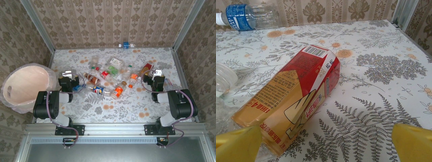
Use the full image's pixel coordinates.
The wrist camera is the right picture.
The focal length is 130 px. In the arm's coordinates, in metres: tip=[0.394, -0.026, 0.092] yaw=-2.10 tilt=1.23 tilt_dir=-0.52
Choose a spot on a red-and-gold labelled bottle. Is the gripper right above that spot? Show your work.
Red-and-gold labelled bottle: pixel (297, 91)
Spot straight below the gripper: (328, 161)
Error right in the image ≈ -0.030 m
Error up in the image ≈ 0.052 m
Image right, in the arm's axes = (cos(yaw), sin(yaw)) = (cos(-2.10), sin(-2.10)) = (-0.505, -0.863)
Image up, in the arm's axes = (-sin(yaw), cos(yaw)) = (0.863, -0.505)
Move = error right × image right + error up × image up = -0.030 × (-0.505, -0.863) + 0.052 × (0.863, -0.505) = (0.060, 0.000) m
Target = tip + move = (0.394, -0.026) + (0.060, 0.000) = (0.454, -0.026) m
Distance to move = √(0.060² + 0.000²) = 0.060 m
Lined up (within 0.02 m)? 0.060 ≥ 0.02, so no
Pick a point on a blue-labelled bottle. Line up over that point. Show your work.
Blue-labelled bottle: pixel (241, 17)
Spot straight below the gripper: (328, 161)
Error right in the image ≈ -0.210 m
Error up in the image ≈ 0.312 m
Image right, in the arm's axes = (cos(yaw), sin(yaw)) = (cos(-2.10), sin(-2.10)) = (-0.505, -0.863)
Image up, in the arm's axes = (-sin(yaw), cos(yaw)) = (0.863, -0.505)
Move = error right × image right + error up × image up = -0.210 × (-0.505, -0.863) + 0.312 × (0.863, -0.505) = (0.375, 0.024) m
Target = tip + move = (0.394, -0.026) + (0.375, 0.024) = (0.769, -0.002) m
Distance to move = √(0.375² + 0.024²) = 0.376 m
Lined up already (within 0.02 m)? 0.376 ≥ 0.02, so no
